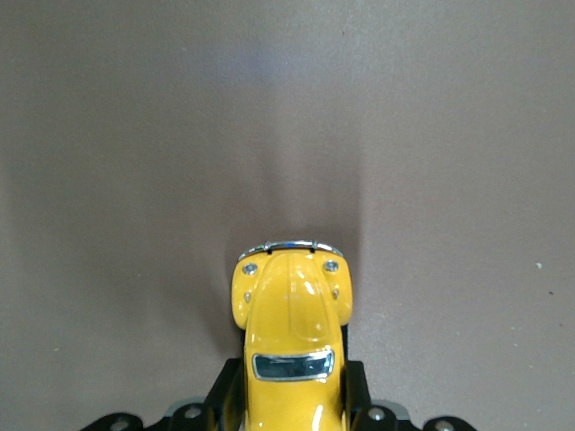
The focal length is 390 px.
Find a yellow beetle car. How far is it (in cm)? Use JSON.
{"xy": [292, 295], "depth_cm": 13.9}
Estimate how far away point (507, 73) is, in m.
0.156
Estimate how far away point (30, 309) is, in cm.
15.4
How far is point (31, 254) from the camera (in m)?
0.150
